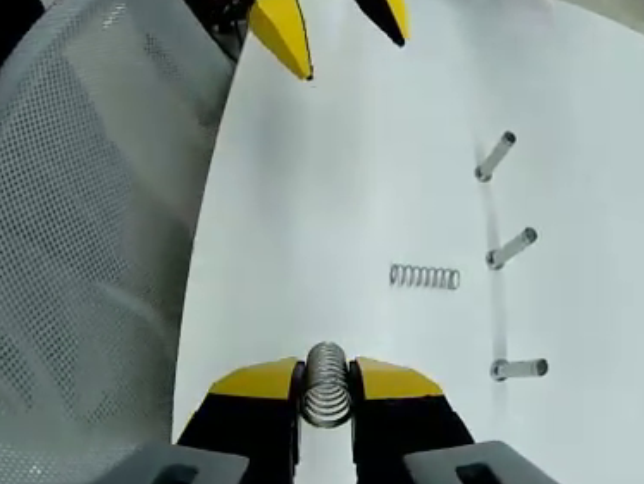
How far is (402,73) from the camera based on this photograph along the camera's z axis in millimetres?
342

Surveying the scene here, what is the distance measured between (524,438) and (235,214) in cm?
29.4

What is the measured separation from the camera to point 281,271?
0.879 ft

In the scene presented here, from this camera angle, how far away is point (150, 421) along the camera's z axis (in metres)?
0.302

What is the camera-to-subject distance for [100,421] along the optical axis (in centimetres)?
24.2

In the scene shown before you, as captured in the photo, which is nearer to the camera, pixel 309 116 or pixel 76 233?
pixel 76 233

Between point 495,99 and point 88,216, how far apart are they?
15.93 inches

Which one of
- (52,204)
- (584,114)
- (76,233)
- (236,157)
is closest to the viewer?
(52,204)

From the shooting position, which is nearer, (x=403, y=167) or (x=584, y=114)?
(x=403, y=167)

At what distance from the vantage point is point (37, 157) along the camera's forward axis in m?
0.192

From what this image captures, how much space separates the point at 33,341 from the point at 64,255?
0.236 feet

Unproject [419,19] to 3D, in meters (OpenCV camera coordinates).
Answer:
(0.122, -0.271, 0.379)

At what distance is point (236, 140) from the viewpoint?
1.006 ft

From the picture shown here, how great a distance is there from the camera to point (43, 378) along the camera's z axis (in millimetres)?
195

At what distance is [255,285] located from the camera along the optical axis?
0.264m

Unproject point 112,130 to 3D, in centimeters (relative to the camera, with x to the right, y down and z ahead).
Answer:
(-17.2, -8.8, 25.3)

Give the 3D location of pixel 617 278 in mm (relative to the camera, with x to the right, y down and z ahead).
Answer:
(287, 44, 269)

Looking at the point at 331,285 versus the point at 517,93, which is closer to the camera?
the point at 331,285

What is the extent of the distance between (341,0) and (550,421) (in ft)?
1.654

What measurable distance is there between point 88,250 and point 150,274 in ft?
0.257

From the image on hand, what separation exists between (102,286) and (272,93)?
23.7 cm

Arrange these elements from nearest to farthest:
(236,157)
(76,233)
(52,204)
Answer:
(52,204)
(76,233)
(236,157)

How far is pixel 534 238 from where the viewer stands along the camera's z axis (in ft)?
0.716
